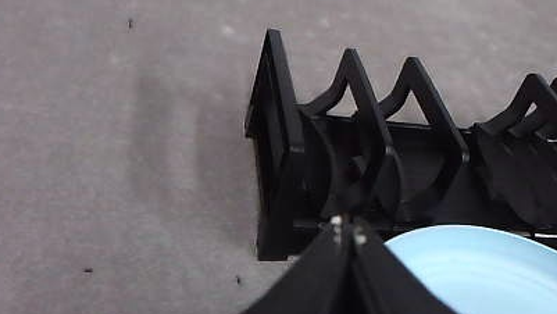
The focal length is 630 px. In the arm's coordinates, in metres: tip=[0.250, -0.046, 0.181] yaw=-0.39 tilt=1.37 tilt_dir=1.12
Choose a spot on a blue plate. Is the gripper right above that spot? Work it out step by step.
Blue plate: at (520, 300)
Spot straight below the gripper: below the image
Error right in the image ≈ 0.150 m
Error up in the image ≈ 0.166 m
Image right, in the arm's axes = (cos(yaw), sin(yaw)) = (cos(-0.39), sin(-0.39)) = (0.925, -0.380)
Image up, in the arm's axes = (-sin(yaw), cos(yaw)) = (0.380, 0.925)
Move = error right × image right + error up × image up = 0.150 × (0.925, -0.380) + 0.166 × (0.380, 0.925) = (0.202, 0.097) m
Target = tip + move = (0.250, -0.046) + (0.202, 0.097) = (0.452, 0.051) m
Length of the move = √(0.202² + 0.097²) = 0.224 m
Lined up (within 0.02 m)? 0.224 ≥ 0.02, so no
